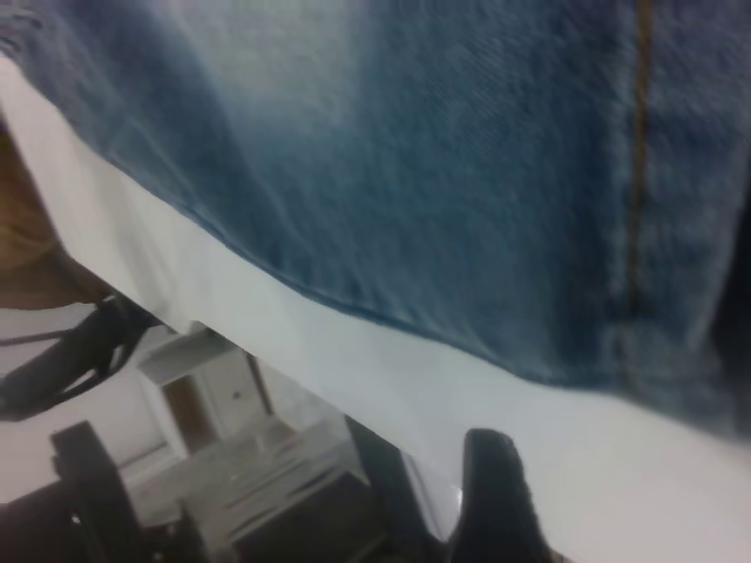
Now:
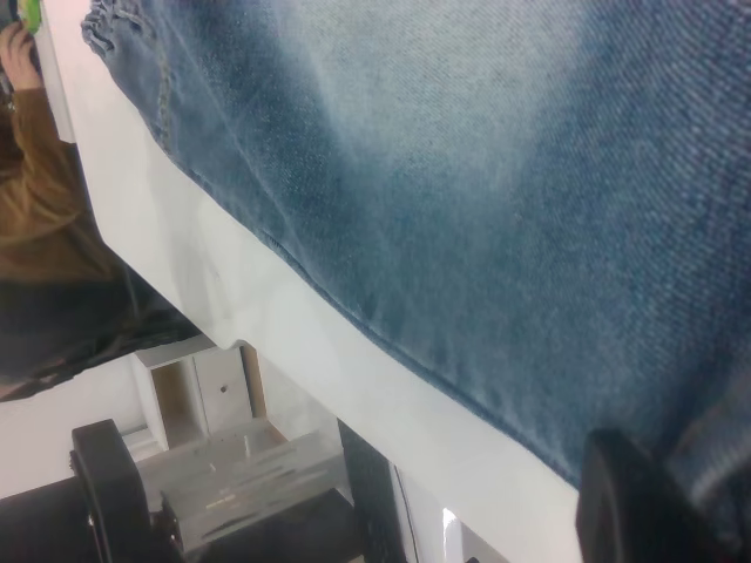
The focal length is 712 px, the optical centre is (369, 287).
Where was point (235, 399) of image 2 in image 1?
[249, 405]
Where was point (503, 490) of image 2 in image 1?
[427, 407]
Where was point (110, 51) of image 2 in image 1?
[19, 52]
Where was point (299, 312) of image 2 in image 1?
[234, 278]
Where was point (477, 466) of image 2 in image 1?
[402, 389]
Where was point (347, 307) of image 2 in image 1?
[259, 256]
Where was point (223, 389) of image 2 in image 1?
[235, 397]
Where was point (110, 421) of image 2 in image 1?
[87, 424]
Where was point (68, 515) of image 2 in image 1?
[53, 518]
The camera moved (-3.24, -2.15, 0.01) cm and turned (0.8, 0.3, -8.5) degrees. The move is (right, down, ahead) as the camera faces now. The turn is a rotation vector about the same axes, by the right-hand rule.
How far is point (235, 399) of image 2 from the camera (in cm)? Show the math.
Same point in image 1: (249, 405)
Lens distortion: small
Without the rotation = (249, 405) rotated by (-0.8, -0.3, 8.5) degrees = (228, 396)
Disparity in x = 228 - 235 = -7 px, too small to triangulate
Depth ≈ 354.6 cm
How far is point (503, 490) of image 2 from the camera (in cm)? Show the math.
Same point in image 1: (427, 407)
Lens distortion: small
Without the rotation = (427, 407) rotated by (-0.8, -0.3, 8.5) degrees = (404, 424)
Disparity in x = 404 - 503 = -99 px
Pixels from centre = 404 - 369 = 35 px
Depth = (focal length * move right - pixels from centre * move ahead) / disparity = (712 * (-3.24) - 35 * 0.01) / (-99) = (-2306.88 - 0.35) / (-99) = -2307.23 / (-99) = 23.3 cm
